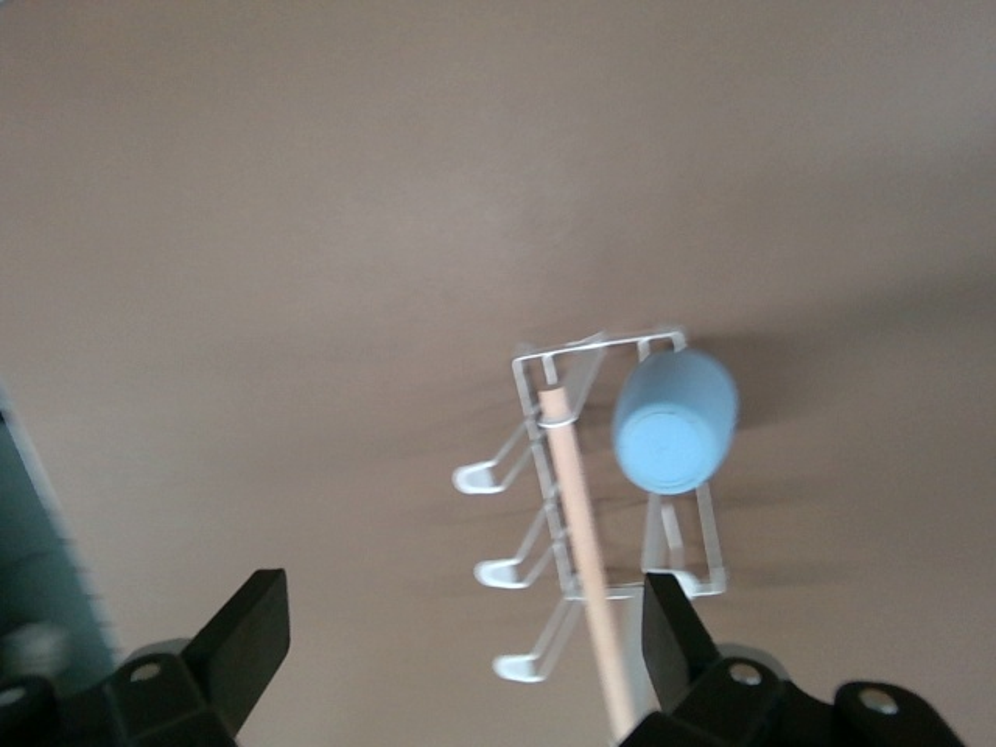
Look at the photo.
Prompt: Please say whether the cup lies to the right of the robot's hand. Return a boolean.
Response: True

Prompt: Gripper-frame vertical error to the cup? Measure in m.
Response: 0.025 metres up

Prompt: Should the hand be moved left or right to match up with the holder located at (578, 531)?
Response: Right

Prompt: how much further does the gripper need to advance to be level with the cup
Measure in m.
Response: About 0.159 metres

